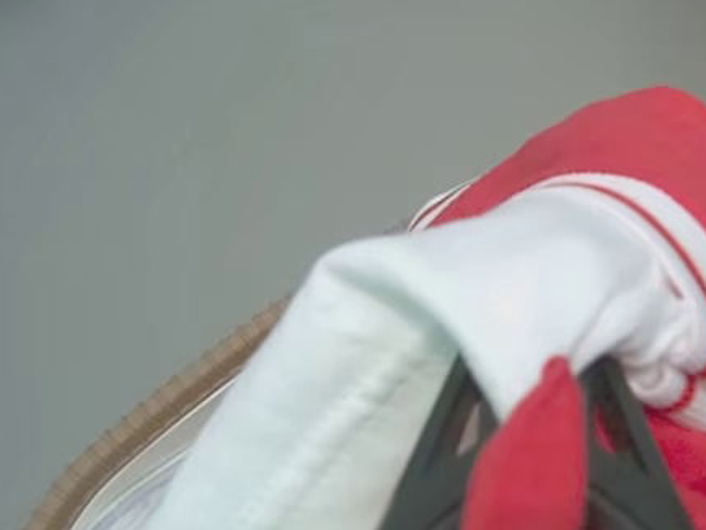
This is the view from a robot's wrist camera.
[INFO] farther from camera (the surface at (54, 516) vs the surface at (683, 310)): The surface at (54, 516).
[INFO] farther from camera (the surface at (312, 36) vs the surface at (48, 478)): The surface at (312, 36).
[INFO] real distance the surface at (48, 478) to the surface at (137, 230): 14.0cm.
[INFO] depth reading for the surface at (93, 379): 45.2cm.
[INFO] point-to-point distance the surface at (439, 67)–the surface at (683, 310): 40.9cm.
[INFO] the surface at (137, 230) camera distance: 48.2cm.
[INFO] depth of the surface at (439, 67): 48.4cm.
